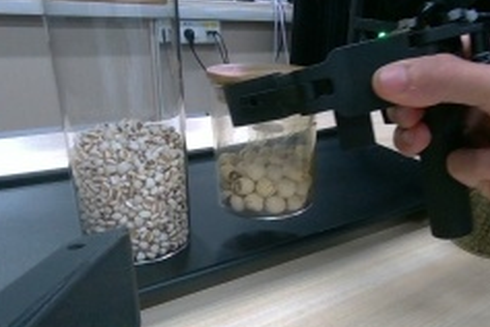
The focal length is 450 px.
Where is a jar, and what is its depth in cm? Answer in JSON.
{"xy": [110, 3], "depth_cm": 20.2}
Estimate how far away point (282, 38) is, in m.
2.007
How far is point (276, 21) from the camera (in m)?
1.959
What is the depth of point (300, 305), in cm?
24.4
